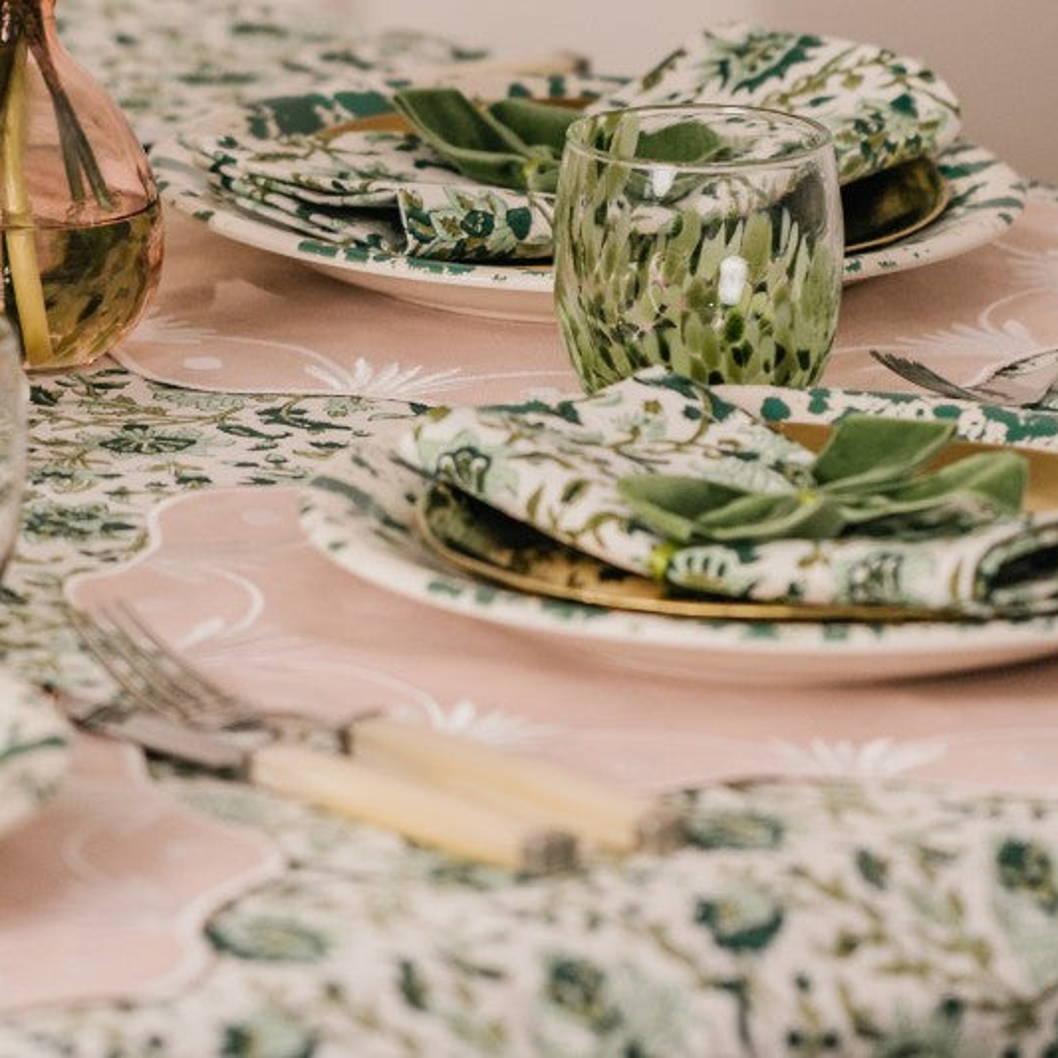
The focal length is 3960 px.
Is the pink scalloped placemat at (x=743, y=735) further back in the scene than the amber glass vase at (x=50, y=181)?
(A) No (B) Yes
(A)
Please tell me the depth of the spot at pixel (x=272, y=773) as seen from the camera.
(A) 2.856 metres (B) 4.840 metres (C) 0.994 metres (D) 1.685 metres
(C)
How far does the cream handled fork at (x=380, y=759) lie from the point of view of this shot?
(A) 1.534 metres (B) 1.001 metres (C) 2.350 metres (D) 0.653 metres
(B)
What is the depth value of the green floral napkin at (x=773, y=491)?
(A) 1.116 metres (B) 1.827 metres
(A)
